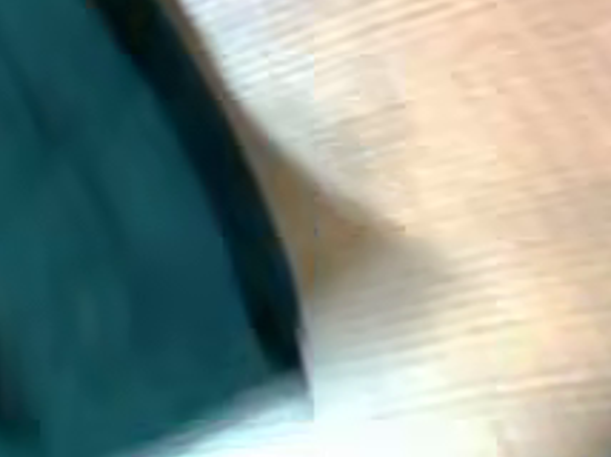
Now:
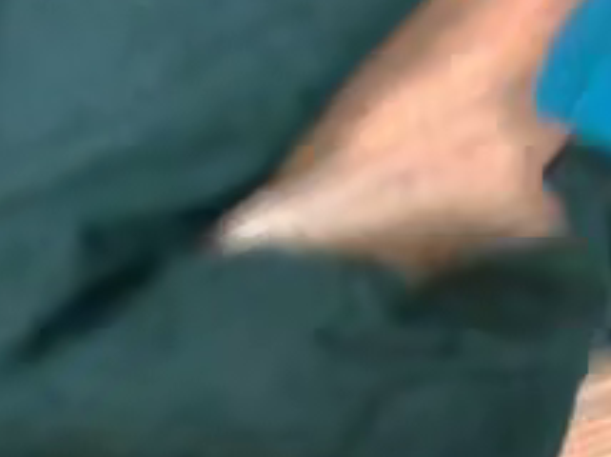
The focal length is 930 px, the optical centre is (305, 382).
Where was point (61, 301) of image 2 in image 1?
out of view
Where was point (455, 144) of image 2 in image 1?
out of view
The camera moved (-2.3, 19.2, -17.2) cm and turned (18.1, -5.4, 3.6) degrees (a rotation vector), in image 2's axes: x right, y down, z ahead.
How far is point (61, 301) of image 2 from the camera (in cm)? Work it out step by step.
Same point in image 1: out of view, so can't triangulate
Depth by eye: about 40.2 cm
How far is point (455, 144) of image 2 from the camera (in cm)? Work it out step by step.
Same point in image 1: out of view, so can't triangulate
Depth by eye: about 34.8 cm
